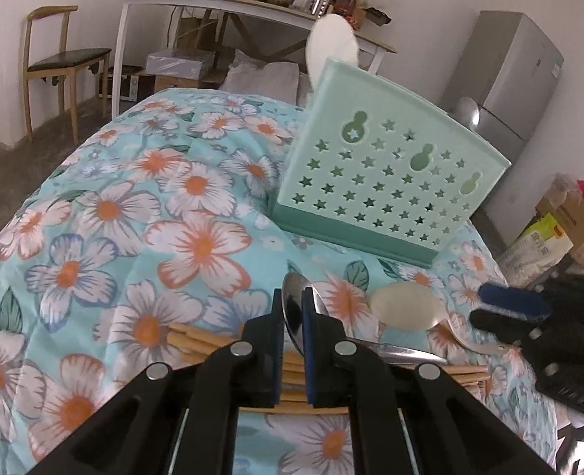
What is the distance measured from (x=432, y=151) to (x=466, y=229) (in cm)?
23.1

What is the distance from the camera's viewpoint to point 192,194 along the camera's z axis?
0.640ft

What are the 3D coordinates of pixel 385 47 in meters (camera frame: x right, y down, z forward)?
(0.337, -0.683, 0.760)

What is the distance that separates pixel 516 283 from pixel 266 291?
1.52 meters

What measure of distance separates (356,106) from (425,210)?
4.50 inches

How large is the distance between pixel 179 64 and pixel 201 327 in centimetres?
130.5

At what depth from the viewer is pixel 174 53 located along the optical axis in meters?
1.04

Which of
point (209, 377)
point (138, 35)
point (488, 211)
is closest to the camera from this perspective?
point (209, 377)

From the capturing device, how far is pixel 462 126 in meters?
0.16

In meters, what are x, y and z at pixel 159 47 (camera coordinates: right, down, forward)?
(-1.127, -1.594, 1.668)

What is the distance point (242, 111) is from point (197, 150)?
5.06 inches

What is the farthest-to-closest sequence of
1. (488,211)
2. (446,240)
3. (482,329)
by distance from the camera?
(488,211) → (446,240) → (482,329)

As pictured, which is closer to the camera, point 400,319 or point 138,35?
point 400,319

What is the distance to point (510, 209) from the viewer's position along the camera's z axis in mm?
1674

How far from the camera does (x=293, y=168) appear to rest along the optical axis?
0.20 metres

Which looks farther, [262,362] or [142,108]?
[142,108]

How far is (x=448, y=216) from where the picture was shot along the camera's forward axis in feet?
0.73

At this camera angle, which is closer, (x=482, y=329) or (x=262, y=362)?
(x=262, y=362)

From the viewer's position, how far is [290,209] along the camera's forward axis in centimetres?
22.1

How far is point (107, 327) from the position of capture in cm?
11.6

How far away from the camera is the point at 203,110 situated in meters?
0.32

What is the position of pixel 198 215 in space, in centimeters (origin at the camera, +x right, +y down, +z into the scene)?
(-6.7, -1.5, 18.5)

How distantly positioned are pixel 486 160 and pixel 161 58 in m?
1.35
